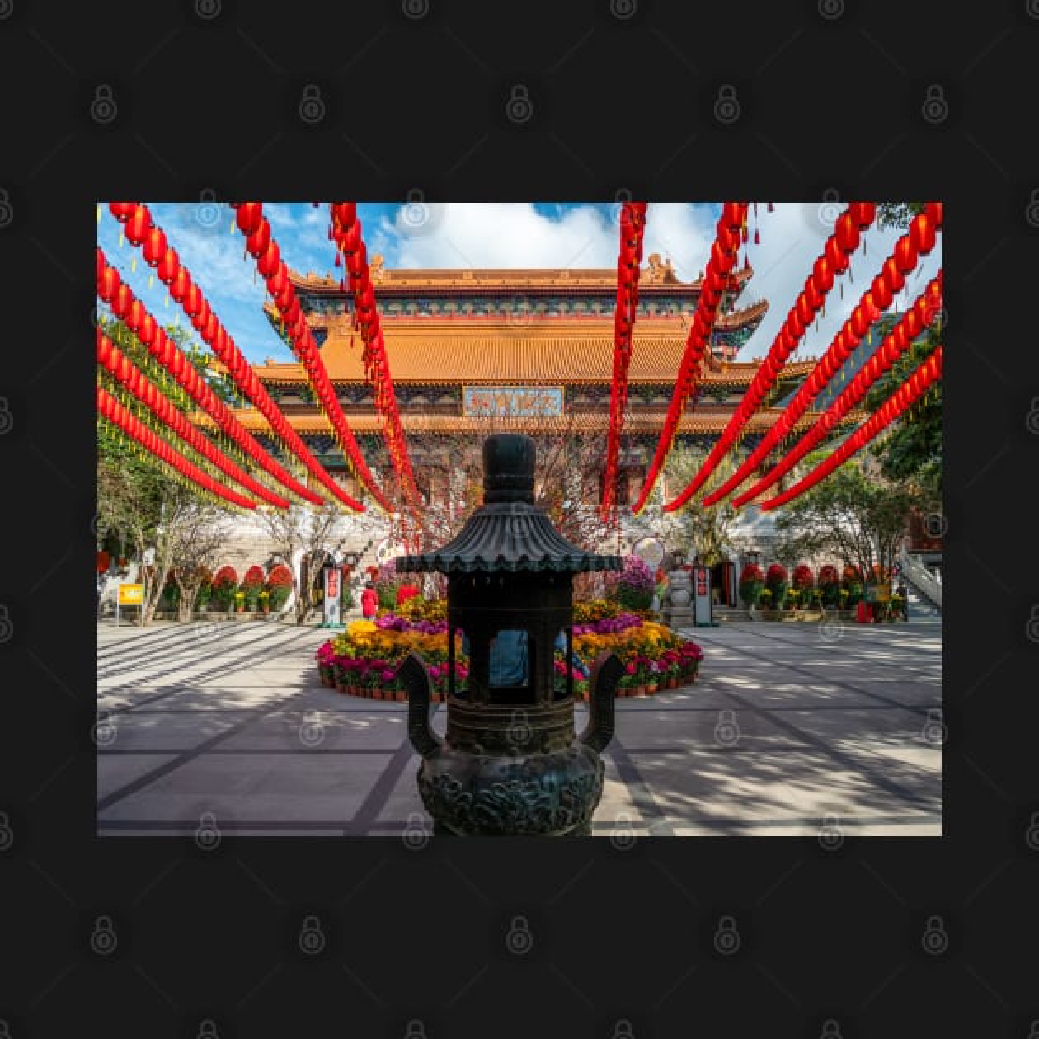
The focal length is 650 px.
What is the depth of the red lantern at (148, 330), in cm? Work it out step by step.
Edges: (146, 314), (149, 346)
True size ≈ 20.8 cm
Apparent size = √((149 - 146)² + (346 - 314)²) = 32 px
Distance = focal length × true size / apparent size = 650 × 20.8 / 32 = 422.5 cm
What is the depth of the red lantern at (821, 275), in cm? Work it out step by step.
Edges: (826, 258), (821, 293)
True size ≈ 21.4 cm
Apparent size = √((826 - 821)² + (293 - 258)²) = 35 px
Distance = focal length × true size / apparent size = 650 × 21.4 / 35 = 397.4 cm
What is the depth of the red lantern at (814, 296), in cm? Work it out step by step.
Edges: (813, 280), (813, 316)
True size ≈ 22.5 cm
Apparent size = 316 - 280 = 36 px
Distance = focal length × true size / apparent size = 650 × 22.5 / 36 = 406.2 cm
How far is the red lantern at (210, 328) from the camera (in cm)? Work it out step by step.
Edges: (210, 315), (212, 346)
True size ≈ 21.7 cm
Apparent size = √((212 - 210)² + (346 - 315)²) = 31 px
Distance = focal length × true size / apparent size = 650 × 21.7 / 31 = 455.0 cm
